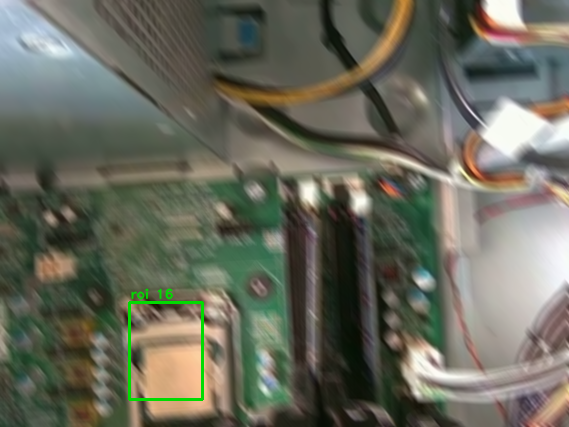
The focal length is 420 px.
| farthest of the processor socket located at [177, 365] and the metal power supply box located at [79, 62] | The processor socket |
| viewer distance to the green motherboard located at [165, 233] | 19 centimetres |
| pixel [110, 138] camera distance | 14 centimetres |
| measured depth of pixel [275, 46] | 21 centimetres |
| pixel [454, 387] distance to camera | 15 centimetres |
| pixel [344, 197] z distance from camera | 18 centimetres |
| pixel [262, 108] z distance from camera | 18 centimetres |
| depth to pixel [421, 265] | 19 centimetres |
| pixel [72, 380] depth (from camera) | 19 centimetres |
